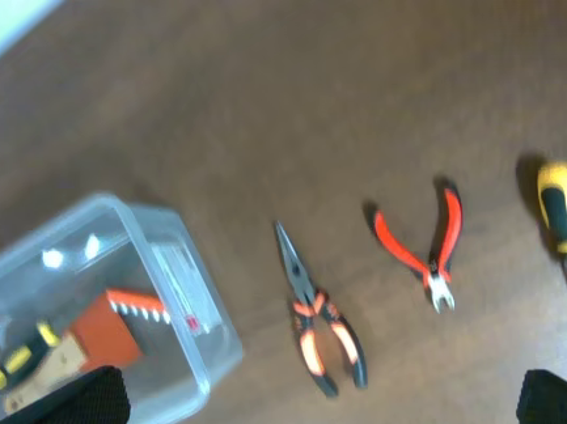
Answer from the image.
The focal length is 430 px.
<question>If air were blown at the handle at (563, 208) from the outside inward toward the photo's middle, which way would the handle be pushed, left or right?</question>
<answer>left</answer>
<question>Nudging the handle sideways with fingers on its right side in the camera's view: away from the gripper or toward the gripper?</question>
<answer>toward the gripper</answer>
